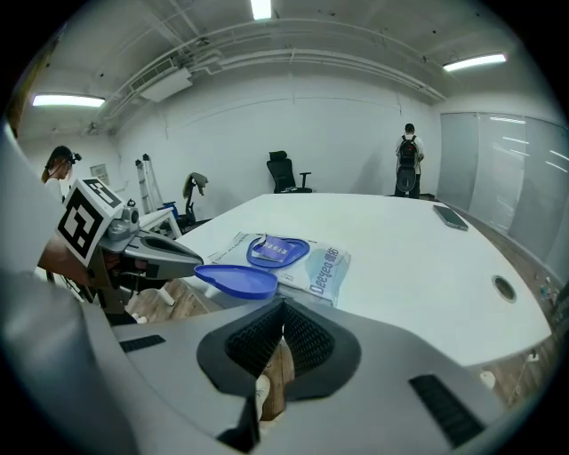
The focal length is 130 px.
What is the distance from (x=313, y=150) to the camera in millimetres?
2223

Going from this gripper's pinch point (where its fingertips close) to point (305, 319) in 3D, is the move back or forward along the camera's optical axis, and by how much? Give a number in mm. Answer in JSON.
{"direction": "back", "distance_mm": 20}

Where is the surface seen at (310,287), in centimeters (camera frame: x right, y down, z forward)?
(2.8, 6.2, 14.1)

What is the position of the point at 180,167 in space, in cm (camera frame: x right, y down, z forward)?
(-210.4, -129.0, 213.7)

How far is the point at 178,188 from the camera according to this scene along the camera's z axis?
2.325 metres

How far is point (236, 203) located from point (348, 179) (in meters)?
2.359

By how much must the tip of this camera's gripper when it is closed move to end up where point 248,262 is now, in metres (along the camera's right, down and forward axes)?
(-0.050, -0.005, 0.092)

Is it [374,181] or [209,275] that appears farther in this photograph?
[374,181]

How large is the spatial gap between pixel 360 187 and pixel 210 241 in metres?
3.058

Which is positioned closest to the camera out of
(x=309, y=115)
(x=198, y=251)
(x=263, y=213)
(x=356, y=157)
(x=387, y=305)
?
(x=387, y=305)

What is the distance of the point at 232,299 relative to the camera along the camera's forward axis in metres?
0.167

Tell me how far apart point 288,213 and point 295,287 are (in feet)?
1.033

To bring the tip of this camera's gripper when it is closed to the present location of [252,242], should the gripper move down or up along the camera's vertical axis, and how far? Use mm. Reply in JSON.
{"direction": "up", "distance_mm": 33}

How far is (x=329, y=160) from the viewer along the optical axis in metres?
2.317

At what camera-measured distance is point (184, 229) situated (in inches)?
79.25

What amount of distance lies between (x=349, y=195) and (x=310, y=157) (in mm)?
2134

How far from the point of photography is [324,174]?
244.8 cm

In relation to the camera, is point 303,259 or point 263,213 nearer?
point 303,259

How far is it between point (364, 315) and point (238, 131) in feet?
9.098

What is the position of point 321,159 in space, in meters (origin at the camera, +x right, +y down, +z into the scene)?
(0.672, -1.363, 2.307)

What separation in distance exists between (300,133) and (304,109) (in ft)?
1.484

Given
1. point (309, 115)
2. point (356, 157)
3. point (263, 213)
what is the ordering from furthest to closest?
point (356, 157)
point (309, 115)
point (263, 213)

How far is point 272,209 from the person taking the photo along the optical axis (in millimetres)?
498

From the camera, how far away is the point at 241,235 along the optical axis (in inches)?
11.23

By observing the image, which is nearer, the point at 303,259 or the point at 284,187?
the point at 303,259

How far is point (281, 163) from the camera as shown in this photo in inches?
86.54

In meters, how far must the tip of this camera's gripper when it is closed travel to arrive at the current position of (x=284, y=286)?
0.050
